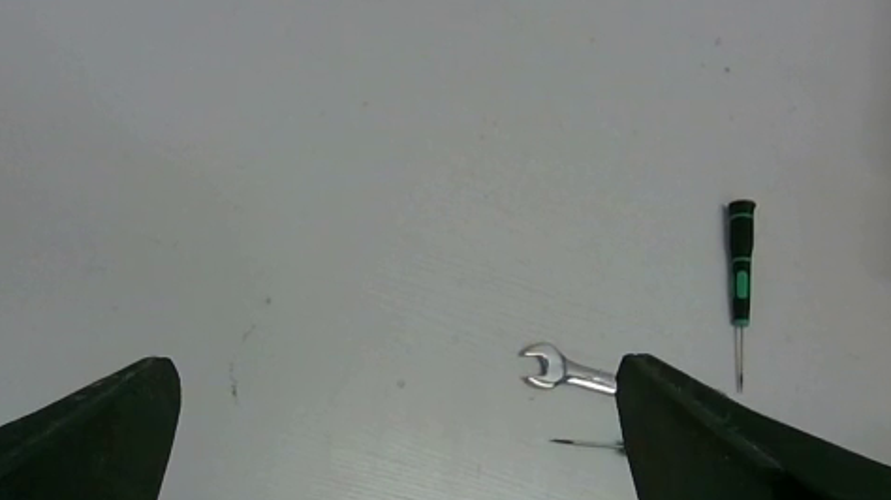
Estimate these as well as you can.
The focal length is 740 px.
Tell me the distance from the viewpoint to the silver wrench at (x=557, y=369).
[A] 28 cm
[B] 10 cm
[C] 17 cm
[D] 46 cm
[D]
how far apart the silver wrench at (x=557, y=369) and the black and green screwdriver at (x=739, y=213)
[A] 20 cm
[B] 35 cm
[A]
